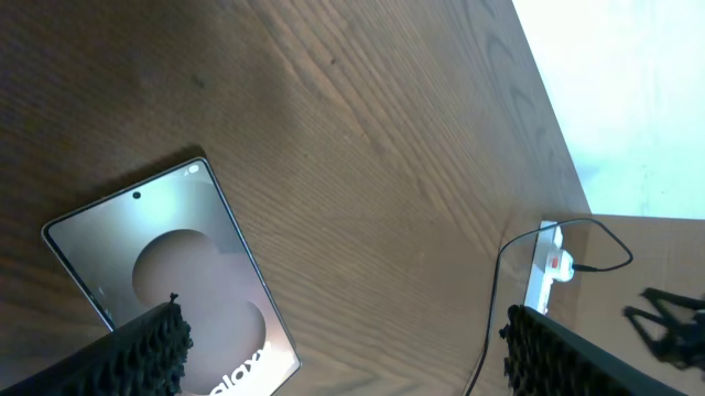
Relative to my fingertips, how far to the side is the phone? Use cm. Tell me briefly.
10.0 cm to the left, approximately.
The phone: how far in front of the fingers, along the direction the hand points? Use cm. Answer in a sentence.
I'd say 7.7 cm.
